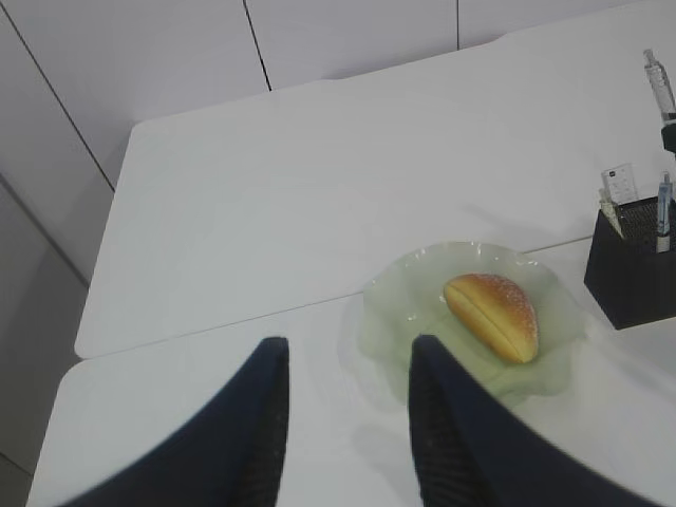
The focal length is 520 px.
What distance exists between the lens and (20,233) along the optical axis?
1.161 m

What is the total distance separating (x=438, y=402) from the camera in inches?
3.56

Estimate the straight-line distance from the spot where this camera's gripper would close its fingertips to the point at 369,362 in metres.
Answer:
0.454

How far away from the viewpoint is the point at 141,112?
1.064 m

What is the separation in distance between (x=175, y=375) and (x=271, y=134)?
497mm

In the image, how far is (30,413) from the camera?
116.4 cm

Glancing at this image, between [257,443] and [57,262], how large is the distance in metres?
1.369

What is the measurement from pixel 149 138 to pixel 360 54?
1.477 ft

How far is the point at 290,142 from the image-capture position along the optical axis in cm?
92.0

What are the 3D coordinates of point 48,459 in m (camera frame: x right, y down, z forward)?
(-0.304, 0.234, 0.548)

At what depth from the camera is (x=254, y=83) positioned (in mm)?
1055

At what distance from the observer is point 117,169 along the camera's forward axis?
1150 millimetres

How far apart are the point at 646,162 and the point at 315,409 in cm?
55.6

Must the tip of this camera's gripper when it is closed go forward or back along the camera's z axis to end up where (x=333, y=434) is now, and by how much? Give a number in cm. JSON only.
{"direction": "forward", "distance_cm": 38.8}

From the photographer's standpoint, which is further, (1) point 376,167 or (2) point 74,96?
(2) point 74,96

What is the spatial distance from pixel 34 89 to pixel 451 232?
844mm

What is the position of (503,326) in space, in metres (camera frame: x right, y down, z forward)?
(0.159, 0.088, 0.504)

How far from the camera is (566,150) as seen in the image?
30.11 inches

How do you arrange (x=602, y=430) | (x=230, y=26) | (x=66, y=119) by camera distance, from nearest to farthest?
(x=602, y=430)
(x=230, y=26)
(x=66, y=119)

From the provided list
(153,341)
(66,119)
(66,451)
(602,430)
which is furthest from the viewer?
(66,119)

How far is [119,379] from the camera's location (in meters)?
0.608

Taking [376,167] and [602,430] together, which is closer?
[602,430]

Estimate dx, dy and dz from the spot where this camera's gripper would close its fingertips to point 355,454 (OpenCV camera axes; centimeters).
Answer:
(1.3, 17.3, 37.0)

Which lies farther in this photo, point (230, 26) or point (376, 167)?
point (230, 26)

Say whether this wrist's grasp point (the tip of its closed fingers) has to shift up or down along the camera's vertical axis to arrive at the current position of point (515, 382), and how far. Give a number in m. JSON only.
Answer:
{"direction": "down", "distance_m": 0.107}

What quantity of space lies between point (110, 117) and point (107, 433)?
0.713 m

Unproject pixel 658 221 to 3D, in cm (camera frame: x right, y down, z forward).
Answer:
(31.1, -1.5, 50.9)
